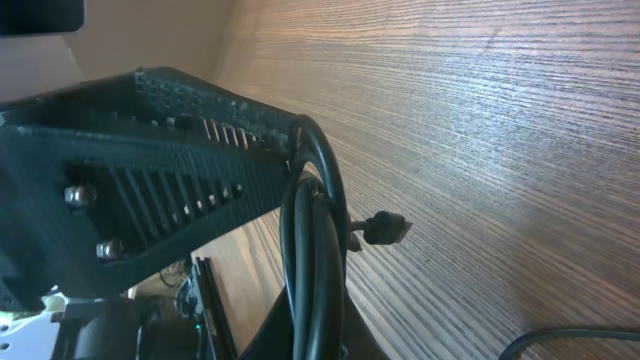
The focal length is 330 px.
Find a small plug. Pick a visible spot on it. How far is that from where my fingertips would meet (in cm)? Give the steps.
Where the fingertips would meet: pixel (316, 298), depth ≈ 9.5 cm
Small plug: pixel (387, 226), depth ≈ 13.0 cm
Ahead = object depth - fingertip depth = 13.0 - 9.5 = 3.5 cm
Right of the fingertips ≈ 2.8 cm
Down from the fingertips ≈ -1.6 cm
Total distance = √(ahead² + right² + down²) = √(3.5² + 2.8² + (-1.6)²) = 4.8 cm
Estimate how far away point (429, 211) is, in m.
0.189
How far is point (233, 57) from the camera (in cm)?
62.7
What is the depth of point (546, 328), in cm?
13.1
